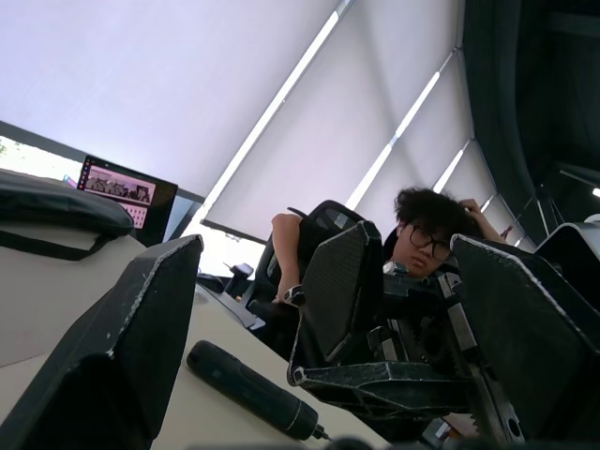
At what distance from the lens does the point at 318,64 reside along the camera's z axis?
1.585 metres

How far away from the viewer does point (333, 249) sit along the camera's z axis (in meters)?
0.136

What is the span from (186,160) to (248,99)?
340mm

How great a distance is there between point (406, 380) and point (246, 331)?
1.835 ft

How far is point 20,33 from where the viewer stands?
70.2cm

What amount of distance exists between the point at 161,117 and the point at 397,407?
114.8cm

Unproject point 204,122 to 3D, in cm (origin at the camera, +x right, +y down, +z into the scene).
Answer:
(-32.0, -35.2, 128.0)

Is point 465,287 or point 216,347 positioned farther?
point 216,347

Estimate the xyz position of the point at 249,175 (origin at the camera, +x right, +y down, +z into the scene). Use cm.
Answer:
(-21.4, -21.7, 166.4)

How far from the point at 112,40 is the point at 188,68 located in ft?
0.858

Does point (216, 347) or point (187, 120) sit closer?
point (216, 347)

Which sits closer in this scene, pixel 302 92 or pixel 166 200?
pixel 166 200

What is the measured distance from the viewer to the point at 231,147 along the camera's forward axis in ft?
4.820

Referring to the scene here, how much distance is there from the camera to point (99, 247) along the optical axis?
1.846 ft

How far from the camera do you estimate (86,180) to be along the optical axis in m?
0.839

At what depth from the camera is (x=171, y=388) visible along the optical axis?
3.14 inches

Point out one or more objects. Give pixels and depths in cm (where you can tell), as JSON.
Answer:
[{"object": "person", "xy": [422, 244]}, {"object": "electric screwdriver", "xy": [247, 389], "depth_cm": 44.6}]

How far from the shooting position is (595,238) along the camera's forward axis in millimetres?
128
